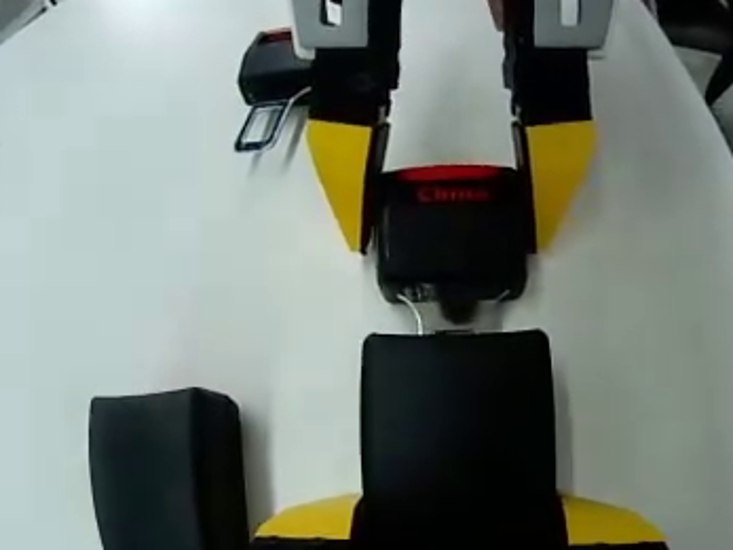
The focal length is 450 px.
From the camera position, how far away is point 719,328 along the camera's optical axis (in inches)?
4.96

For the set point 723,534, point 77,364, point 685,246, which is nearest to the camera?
point 723,534

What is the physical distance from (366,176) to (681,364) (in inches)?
4.94

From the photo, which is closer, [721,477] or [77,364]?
[721,477]

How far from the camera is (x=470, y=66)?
21.2cm

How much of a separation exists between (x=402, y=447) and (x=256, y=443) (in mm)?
67

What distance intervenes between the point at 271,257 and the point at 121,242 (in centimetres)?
9.0

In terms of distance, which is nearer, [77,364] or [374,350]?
[374,350]

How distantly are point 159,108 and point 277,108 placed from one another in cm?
10.1

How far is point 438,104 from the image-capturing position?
201mm

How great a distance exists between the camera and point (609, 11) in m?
0.099

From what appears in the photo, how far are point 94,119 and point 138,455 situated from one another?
0.258m

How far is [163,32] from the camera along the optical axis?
0.311 m

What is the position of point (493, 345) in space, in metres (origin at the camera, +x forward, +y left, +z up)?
(0.104, -0.030, -0.017)

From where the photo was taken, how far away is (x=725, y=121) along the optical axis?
168 mm

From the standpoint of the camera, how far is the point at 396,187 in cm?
14.5

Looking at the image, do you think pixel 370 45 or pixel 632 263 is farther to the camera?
pixel 632 263

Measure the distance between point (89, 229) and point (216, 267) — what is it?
0.324 feet

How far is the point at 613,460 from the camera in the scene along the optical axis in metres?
0.117

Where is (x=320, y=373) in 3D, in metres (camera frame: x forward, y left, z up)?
(0.151, 0.016, -0.033)

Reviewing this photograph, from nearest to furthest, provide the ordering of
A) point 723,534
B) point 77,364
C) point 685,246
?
1. point 723,534
2. point 685,246
3. point 77,364

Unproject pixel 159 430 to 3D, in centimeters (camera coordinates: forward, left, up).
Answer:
(12.0, 6.5, -4.5)

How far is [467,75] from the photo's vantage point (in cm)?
20.9
